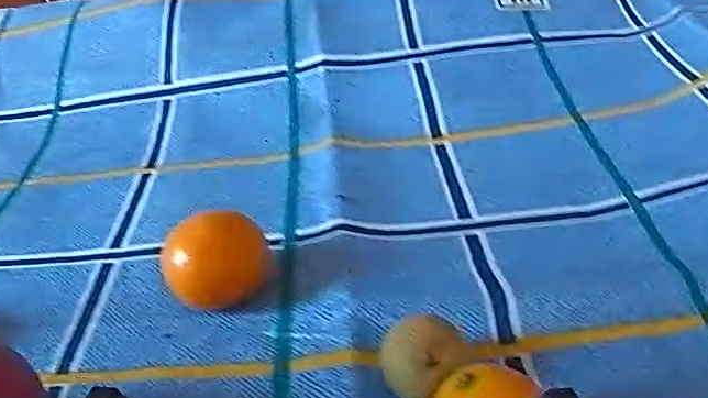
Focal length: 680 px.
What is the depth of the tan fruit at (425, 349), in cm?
20.3
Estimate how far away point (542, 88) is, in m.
0.371
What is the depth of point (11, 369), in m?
0.175
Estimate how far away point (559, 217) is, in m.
0.283
